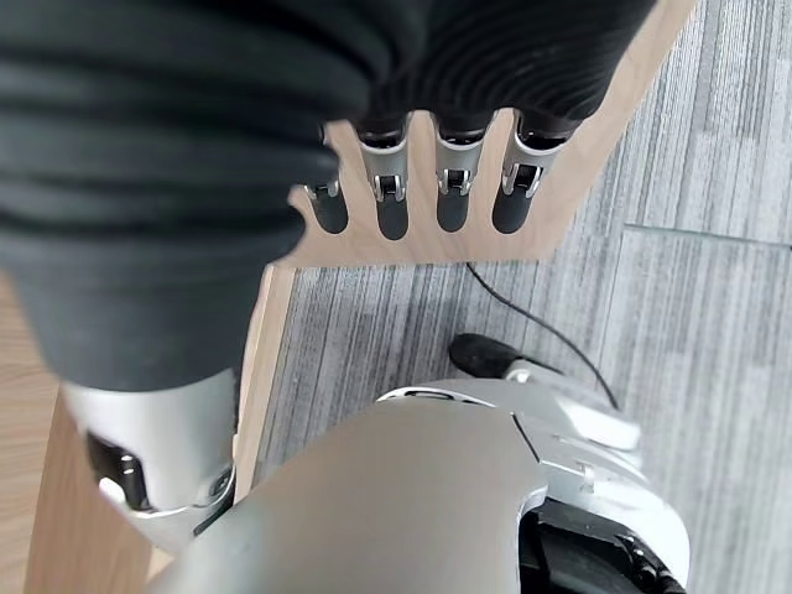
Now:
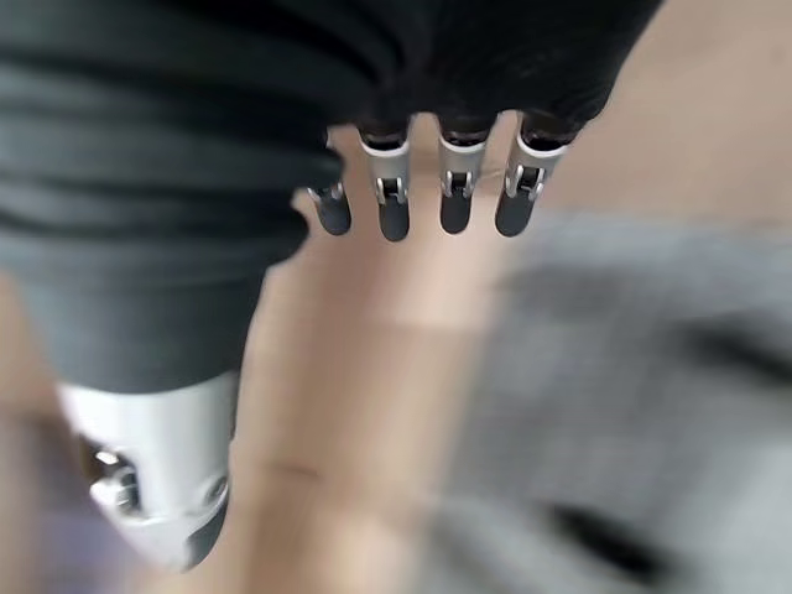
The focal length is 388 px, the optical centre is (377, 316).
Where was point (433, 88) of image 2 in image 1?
on the gripper
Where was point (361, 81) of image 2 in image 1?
on the gripper
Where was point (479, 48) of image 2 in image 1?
on the gripper
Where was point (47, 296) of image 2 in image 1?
on the gripper
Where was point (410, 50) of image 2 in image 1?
on the gripper
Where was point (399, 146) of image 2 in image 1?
on the gripper
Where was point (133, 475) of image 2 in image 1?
on the gripper
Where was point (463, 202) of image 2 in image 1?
on the gripper
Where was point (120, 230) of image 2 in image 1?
on the gripper
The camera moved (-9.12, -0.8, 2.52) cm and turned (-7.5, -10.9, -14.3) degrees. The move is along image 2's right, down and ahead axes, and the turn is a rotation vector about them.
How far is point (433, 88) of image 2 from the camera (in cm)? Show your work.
Same point in image 1: it moves with the camera, so can't triangulate
Depth ~ 7.1 cm
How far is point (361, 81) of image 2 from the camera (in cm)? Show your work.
Same point in image 1: it moves with the camera, so can't triangulate
Depth ~ 6.0 cm
